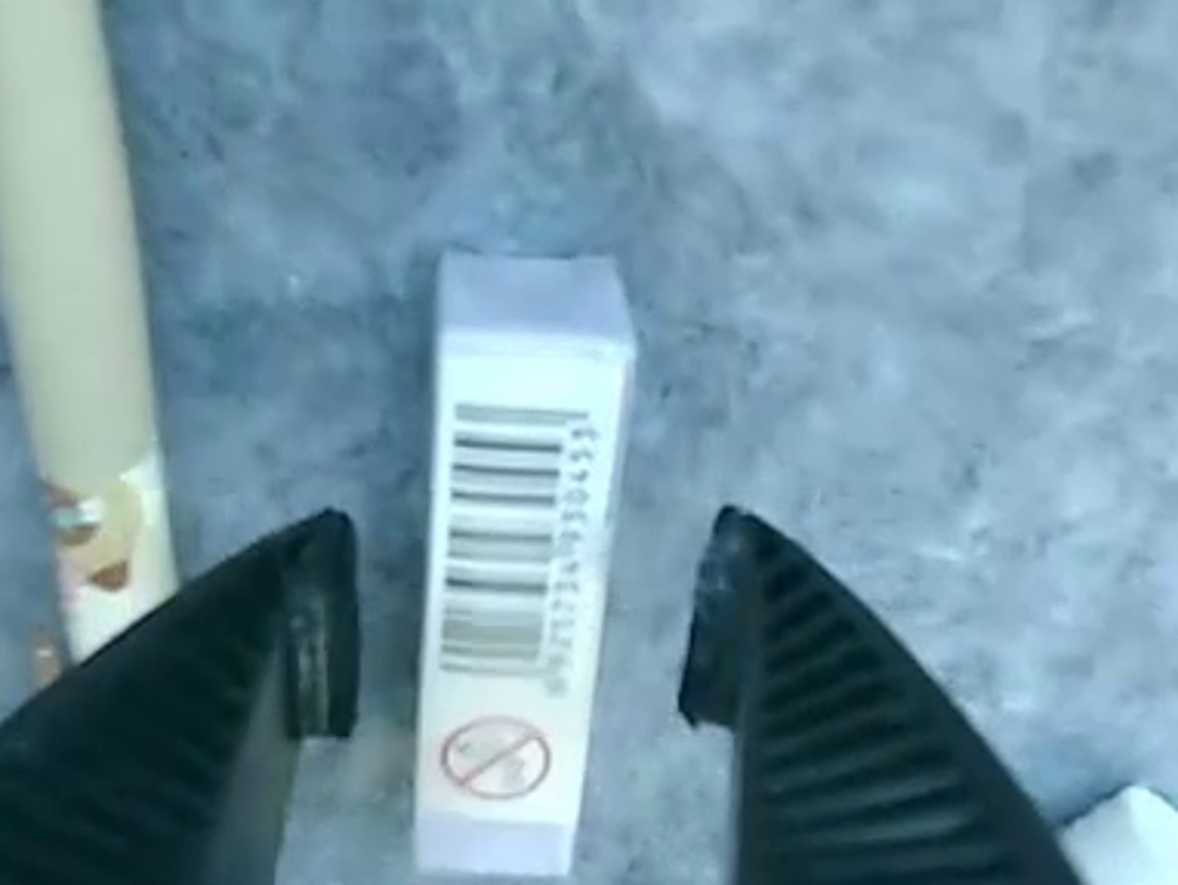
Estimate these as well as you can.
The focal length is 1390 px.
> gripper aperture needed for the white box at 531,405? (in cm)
1.5
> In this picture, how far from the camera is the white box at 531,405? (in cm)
11.1
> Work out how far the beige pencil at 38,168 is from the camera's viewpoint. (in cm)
11.2
